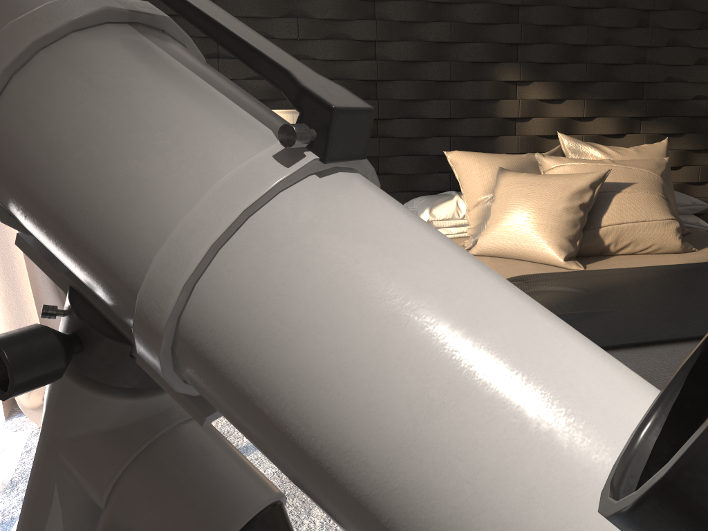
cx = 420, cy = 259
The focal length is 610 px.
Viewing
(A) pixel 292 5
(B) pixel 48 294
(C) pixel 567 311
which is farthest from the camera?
(A) pixel 292 5

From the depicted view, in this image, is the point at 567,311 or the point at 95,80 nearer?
the point at 95,80

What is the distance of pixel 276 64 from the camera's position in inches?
7.9

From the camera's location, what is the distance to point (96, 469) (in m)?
0.26

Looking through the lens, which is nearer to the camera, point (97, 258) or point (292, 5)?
point (97, 258)

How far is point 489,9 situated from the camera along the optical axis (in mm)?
3254

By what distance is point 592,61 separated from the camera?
349cm

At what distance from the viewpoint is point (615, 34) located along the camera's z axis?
137 inches

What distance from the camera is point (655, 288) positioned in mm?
2061

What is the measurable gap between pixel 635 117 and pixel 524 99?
74 centimetres

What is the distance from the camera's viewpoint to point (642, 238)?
257 centimetres

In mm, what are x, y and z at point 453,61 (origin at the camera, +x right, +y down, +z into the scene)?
(181, -1081, 3316)

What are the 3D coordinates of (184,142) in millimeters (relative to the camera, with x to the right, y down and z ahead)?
(-76, -38, 195)

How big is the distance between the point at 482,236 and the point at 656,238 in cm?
74

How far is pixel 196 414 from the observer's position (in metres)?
0.24

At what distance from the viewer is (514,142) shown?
11.3 ft

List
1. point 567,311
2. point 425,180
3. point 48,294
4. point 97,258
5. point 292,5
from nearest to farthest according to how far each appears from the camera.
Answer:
point 97,258 → point 567,311 → point 48,294 → point 292,5 → point 425,180

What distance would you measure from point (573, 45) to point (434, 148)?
38.8 inches

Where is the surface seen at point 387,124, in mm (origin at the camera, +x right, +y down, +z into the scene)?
(-181, -732, 3306)

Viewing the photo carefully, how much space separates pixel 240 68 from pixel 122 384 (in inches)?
122

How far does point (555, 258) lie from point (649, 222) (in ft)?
1.60

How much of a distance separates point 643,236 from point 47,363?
258cm
